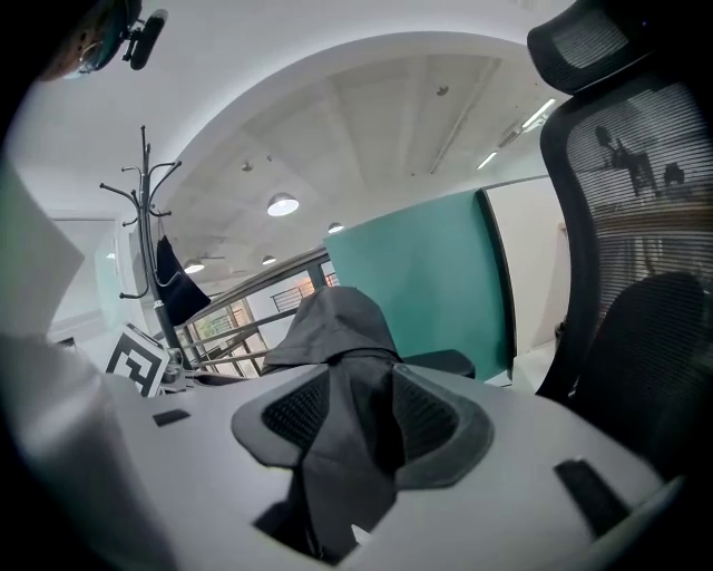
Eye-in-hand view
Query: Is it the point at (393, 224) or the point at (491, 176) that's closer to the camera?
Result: point at (393, 224)
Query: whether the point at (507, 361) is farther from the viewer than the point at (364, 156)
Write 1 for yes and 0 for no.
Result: 0
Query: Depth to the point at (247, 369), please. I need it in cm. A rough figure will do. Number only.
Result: 504
